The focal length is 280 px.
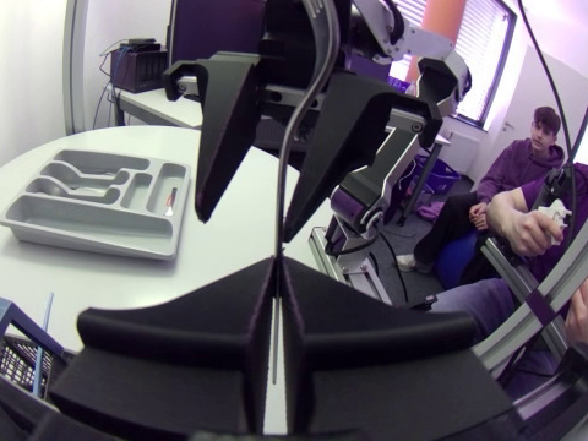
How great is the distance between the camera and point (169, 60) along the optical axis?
929 millimetres

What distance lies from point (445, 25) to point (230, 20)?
1787 mm

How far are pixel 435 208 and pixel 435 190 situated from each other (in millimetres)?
343

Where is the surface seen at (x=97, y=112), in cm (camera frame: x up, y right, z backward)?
(49.3, -91.5, -98.5)

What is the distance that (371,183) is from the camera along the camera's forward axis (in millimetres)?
411

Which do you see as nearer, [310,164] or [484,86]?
[310,164]

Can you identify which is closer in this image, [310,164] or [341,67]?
[310,164]

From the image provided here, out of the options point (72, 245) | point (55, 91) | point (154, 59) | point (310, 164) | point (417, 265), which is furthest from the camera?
point (417, 265)

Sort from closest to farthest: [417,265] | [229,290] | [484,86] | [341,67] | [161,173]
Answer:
[229,290]
[341,67]
[161,173]
[417,265]
[484,86]

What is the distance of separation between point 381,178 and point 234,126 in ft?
1.119

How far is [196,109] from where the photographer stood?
1.001m

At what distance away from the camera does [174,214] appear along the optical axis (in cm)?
46.1

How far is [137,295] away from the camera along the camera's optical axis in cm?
35.3

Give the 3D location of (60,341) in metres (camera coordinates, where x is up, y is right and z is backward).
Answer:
(-0.173, -0.308, -0.248)

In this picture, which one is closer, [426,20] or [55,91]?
[55,91]

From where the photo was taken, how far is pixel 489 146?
2.889 m

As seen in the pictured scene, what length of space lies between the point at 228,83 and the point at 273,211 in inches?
19.21

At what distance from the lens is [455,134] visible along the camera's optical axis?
2805mm

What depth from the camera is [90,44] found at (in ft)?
2.961

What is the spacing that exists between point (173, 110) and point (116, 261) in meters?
0.773

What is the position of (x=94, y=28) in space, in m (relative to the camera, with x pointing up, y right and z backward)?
(0.979, -1.026, -0.897)

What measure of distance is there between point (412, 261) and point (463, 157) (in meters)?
2.331

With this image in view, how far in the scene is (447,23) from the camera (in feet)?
5.273
